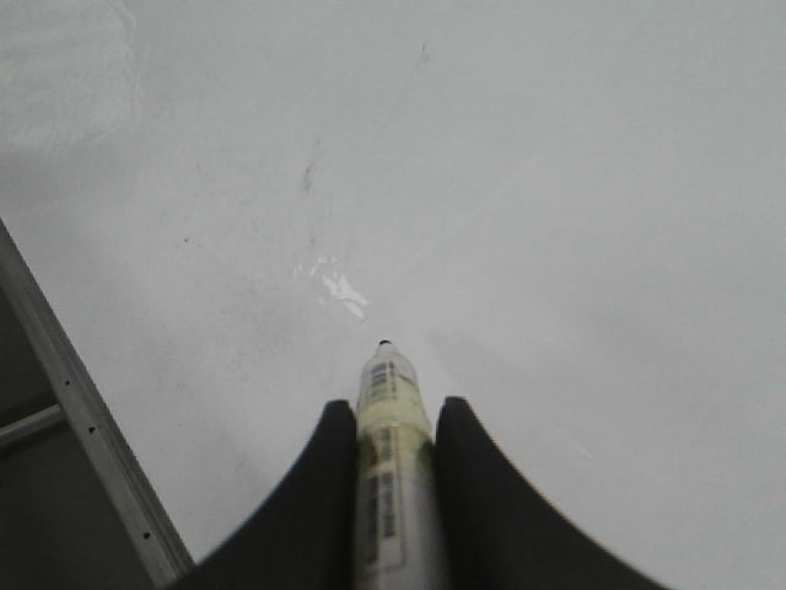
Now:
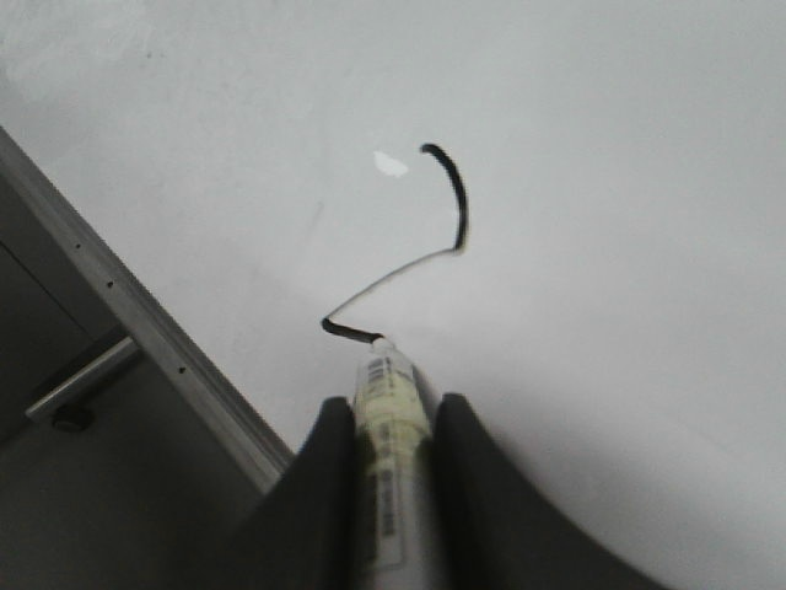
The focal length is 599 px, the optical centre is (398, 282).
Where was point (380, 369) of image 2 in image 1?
moved
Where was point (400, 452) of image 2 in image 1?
moved
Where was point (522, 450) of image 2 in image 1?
out of view
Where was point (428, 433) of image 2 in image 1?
on the gripper
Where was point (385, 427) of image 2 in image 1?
moved
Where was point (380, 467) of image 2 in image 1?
moved
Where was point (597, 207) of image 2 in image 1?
hidden
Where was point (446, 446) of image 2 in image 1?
on the gripper
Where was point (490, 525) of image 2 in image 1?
on the gripper
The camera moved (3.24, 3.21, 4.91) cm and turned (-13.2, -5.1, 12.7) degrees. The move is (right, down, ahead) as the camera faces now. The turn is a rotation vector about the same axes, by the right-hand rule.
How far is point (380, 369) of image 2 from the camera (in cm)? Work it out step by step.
In image 1: it moved, so can't triangulate
Estimated depth ≈ 10.8 cm
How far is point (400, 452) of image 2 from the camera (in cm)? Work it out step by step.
In image 1: it moved, so can't triangulate
Estimated depth ≈ 8.4 cm
